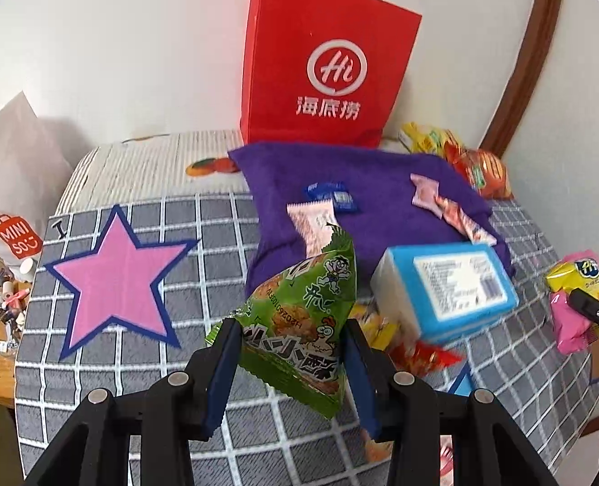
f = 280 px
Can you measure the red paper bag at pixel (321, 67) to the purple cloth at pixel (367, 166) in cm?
16.6 cm or so.
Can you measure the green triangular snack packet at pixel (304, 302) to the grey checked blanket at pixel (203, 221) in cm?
22.5 cm or so.
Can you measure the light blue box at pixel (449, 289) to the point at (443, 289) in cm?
0.8 cm or so.
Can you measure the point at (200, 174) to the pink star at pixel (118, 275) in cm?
18.5 cm or so.
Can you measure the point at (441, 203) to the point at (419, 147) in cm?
17.2 cm or so.
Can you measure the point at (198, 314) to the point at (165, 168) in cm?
23.9 cm or so.
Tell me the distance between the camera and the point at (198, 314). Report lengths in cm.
23.3 cm.
